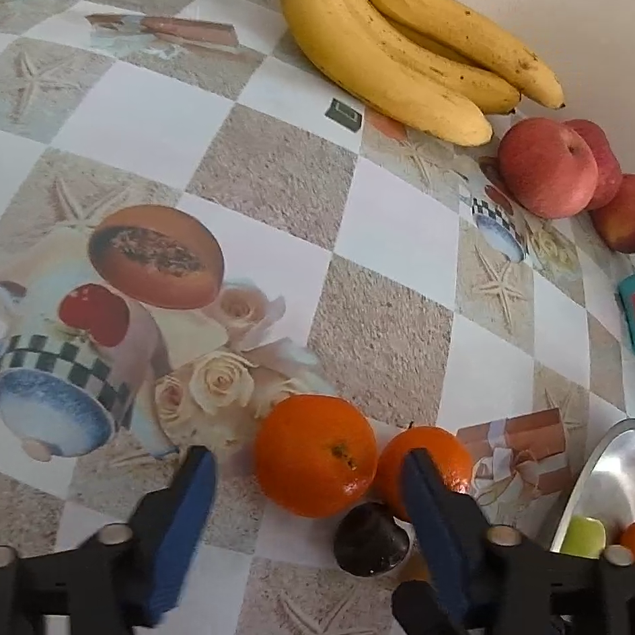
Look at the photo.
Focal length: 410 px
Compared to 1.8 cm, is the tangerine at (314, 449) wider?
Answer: yes
